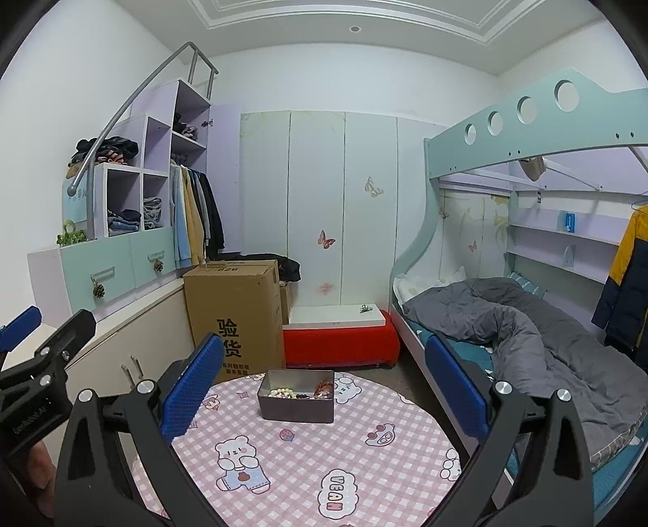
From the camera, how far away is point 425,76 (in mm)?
1532

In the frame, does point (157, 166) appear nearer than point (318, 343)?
Yes

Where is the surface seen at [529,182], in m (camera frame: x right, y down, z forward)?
(1.516, -0.601, 1.301)

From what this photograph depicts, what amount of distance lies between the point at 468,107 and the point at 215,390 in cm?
250.3

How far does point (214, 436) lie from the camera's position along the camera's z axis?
14.26 inches

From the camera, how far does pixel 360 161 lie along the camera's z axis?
167.6 centimetres

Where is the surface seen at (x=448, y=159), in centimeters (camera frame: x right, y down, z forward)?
(79.2, -65.6, 133.6)

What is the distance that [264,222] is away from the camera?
175.0cm

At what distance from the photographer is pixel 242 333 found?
115.9cm

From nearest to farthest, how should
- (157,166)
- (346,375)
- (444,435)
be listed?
(444,435)
(346,375)
(157,166)

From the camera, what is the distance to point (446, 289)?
62.68 inches

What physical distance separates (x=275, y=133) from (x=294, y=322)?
133.3 centimetres

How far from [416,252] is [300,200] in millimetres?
933

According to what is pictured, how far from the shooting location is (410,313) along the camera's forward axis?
1.50m

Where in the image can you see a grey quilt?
(539, 337)

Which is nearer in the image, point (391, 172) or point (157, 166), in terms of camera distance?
point (157, 166)

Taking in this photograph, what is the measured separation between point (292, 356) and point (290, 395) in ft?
3.74

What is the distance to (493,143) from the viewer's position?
86.9cm
